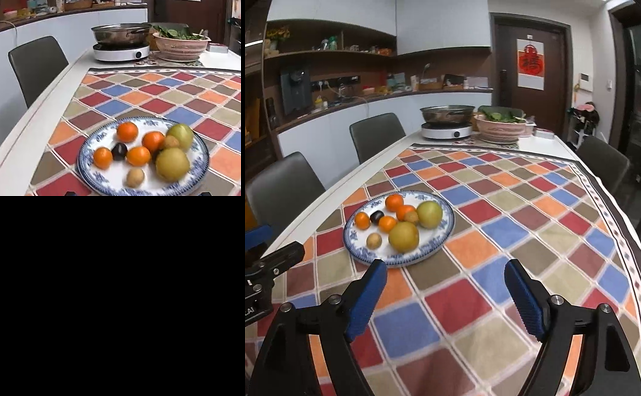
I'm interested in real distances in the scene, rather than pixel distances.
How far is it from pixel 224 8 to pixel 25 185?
2.570 m

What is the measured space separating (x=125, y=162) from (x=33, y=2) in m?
2.316

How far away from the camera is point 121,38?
831 millimetres

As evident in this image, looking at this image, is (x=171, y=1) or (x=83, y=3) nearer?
(x=83, y=3)

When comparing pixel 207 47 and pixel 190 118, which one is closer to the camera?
pixel 190 118

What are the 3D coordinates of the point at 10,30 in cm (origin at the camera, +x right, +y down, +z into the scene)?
(-70.1, -46.3, 117.5)

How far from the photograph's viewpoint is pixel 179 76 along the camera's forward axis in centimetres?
69.9

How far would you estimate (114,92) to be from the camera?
603mm

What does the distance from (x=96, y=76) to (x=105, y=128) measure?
1.189 feet

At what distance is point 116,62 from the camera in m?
0.893

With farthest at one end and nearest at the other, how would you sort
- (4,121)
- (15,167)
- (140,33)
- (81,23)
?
(81,23), (4,121), (140,33), (15,167)

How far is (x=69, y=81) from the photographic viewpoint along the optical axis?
72.6 centimetres

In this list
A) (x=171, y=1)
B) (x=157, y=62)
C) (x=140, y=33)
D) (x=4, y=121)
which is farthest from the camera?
(x=171, y=1)

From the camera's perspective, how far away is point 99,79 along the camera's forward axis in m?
0.713

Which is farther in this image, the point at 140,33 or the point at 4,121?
the point at 4,121

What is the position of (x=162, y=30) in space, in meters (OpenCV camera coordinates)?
(0.185, -0.319, 0.936)

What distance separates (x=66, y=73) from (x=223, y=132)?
2.047ft

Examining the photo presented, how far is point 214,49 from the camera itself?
1.076m

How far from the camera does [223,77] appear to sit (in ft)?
2.302

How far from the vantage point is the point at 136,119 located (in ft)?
1.429

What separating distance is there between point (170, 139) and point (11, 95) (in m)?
1.165

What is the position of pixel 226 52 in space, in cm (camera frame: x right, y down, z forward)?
(58.5, -28.2, 107.2)

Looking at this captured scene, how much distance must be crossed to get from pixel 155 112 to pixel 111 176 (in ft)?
0.732
